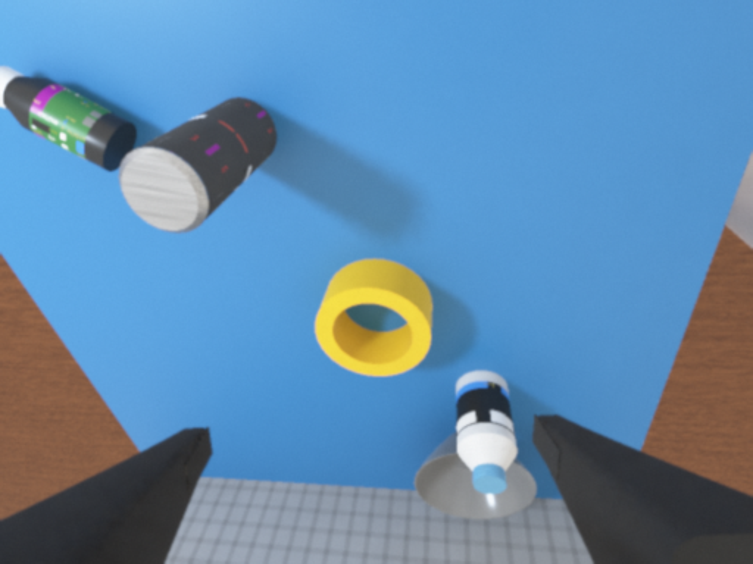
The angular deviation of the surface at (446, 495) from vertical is 31°.
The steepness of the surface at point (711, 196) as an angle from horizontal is 0°.
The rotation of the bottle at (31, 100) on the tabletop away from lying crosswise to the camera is 29°.
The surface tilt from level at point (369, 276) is 90°.
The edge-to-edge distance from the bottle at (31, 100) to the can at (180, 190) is 0.066 m.
